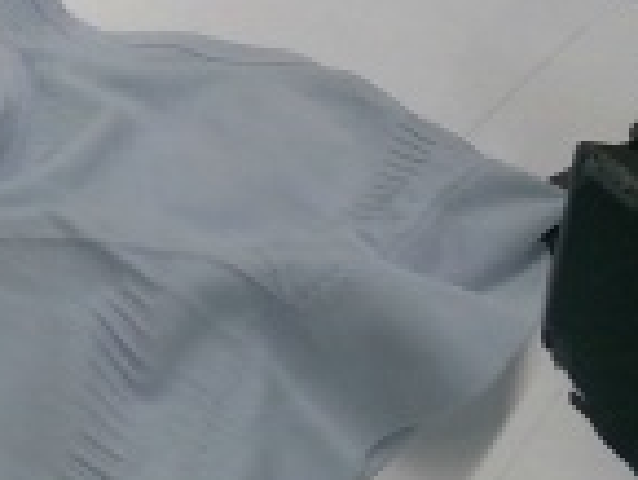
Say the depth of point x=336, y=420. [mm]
313 millimetres
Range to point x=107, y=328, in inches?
12.2 inches
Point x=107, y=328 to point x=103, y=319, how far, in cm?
0.4 centimetres
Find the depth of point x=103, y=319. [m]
0.312 metres
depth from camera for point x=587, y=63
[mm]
500 millimetres
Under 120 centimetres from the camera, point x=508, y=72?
Yes
